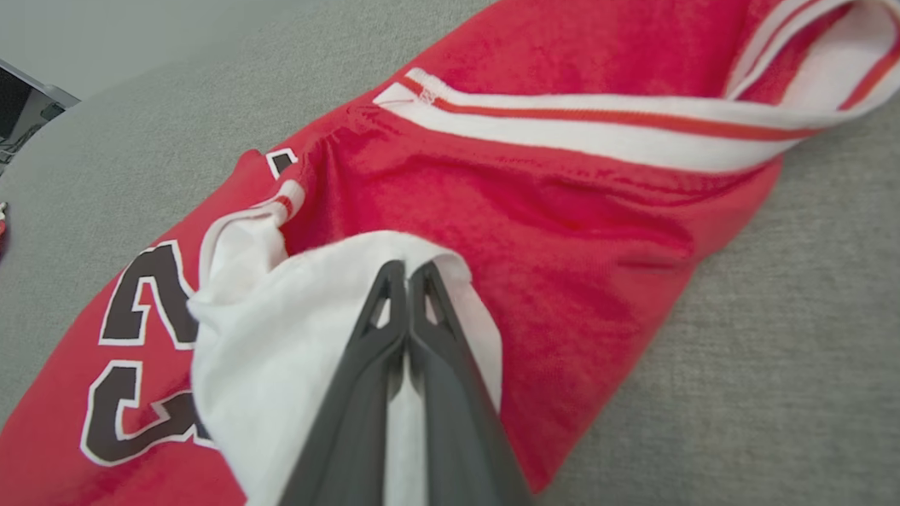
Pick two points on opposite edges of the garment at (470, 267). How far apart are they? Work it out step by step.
Actual size ≈ 12.5 cm
Endpoints: (365, 93), (575, 441)
Size in pixels = √((575 − 365)² + (441 − 93)²) = 406 px
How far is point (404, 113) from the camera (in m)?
0.14
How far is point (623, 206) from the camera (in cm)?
10.8
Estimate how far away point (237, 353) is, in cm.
10.5
